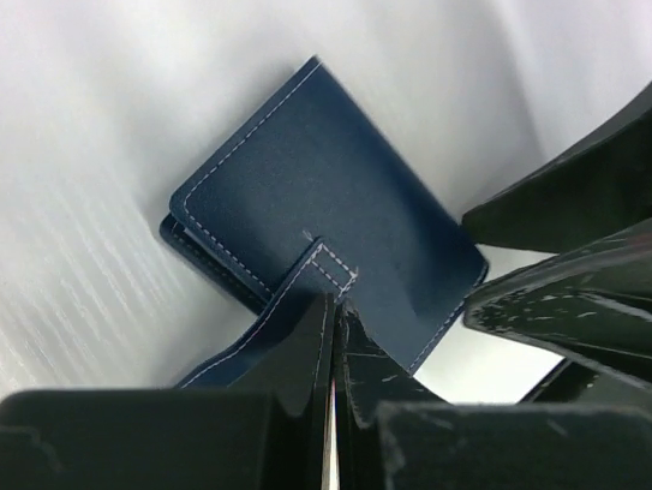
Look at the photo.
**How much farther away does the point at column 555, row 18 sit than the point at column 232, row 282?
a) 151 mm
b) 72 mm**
b)

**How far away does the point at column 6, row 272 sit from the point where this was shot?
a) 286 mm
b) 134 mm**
b)

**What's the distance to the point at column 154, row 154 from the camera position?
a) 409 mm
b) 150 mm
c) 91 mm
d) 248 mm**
b)

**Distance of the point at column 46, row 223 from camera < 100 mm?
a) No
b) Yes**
a)

